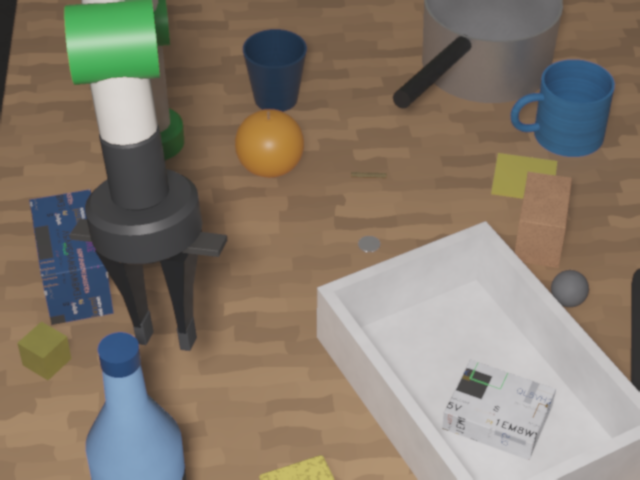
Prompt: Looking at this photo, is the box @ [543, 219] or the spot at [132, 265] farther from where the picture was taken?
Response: box @ [543, 219]

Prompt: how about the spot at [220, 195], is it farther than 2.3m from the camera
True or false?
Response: false

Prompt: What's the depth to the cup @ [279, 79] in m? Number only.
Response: 1.59

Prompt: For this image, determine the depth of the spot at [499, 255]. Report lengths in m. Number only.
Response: 1.37

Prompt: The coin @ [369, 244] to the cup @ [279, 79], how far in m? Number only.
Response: 0.25

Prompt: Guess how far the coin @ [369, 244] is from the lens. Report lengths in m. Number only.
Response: 1.48

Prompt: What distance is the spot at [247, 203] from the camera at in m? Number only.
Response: 1.53

